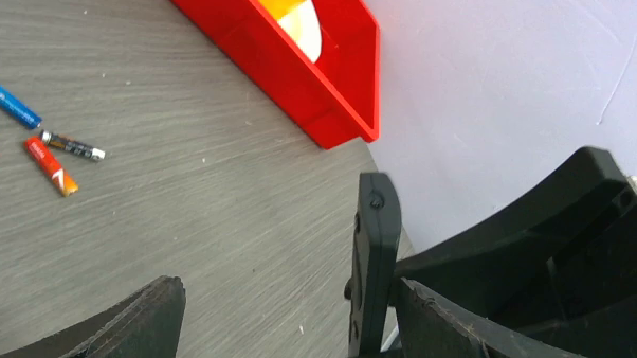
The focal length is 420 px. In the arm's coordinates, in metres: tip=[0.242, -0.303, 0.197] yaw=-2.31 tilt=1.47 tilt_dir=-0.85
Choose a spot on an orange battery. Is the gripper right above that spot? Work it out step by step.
Orange battery: at (52, 168)
Going straight down, the gripper lands at: (290, 288)
Gap right in the image: about -0.053 m
Gap up in the image: about 0.119 m
Image right, in the arm's axes = (cos(yaw), sin(yaw)) = (cos(-2.31), sin(-2.31)) = (-0.674, -0.739)
Image up, in the arm's axes = (-sin(yaw), cos(yaw)) = (0.739, -0.674)
Move = gap right * image right + gap up * image up = -0.053 * (-0.674, -0.739) + 0.119 * (0.739, -0.674) = (0.124, -0.041) m
Goal = tip + move = (0.242, -0.303) + (0.124, -0.041) = (0.366, -0.344) m
Distance to move = sqrt(0.124^2 + (-0.041)^2) = 0.131 m
Lined up (within 0.02 m)? 0.131 >= 0.02, so no
